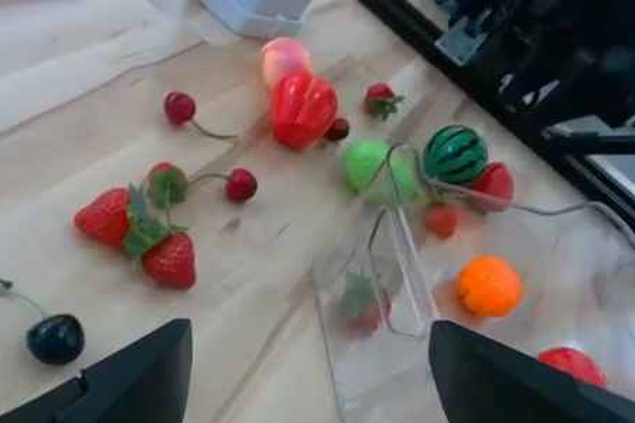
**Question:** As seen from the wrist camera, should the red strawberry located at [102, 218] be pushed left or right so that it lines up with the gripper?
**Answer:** Right

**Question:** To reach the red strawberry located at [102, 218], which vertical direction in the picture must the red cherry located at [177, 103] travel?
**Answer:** Down

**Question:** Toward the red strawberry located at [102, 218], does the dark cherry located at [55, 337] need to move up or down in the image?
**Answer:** Up

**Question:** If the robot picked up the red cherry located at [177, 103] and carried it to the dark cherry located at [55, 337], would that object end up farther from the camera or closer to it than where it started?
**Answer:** Closer

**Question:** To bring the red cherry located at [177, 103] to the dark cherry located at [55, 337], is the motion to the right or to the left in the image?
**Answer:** Left

